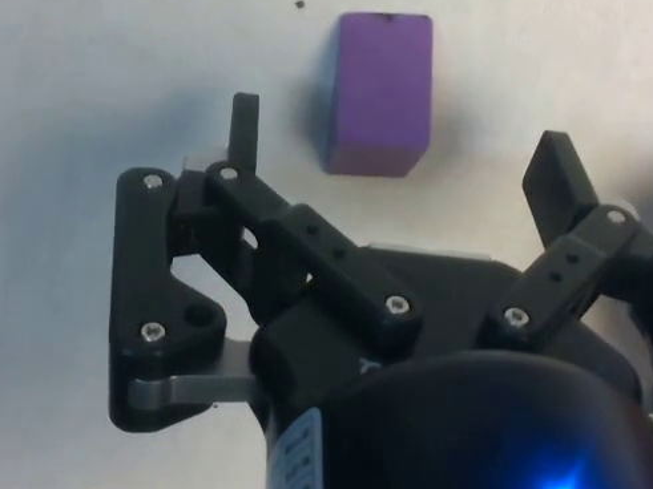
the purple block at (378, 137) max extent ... 53 mm
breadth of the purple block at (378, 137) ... 29 mm
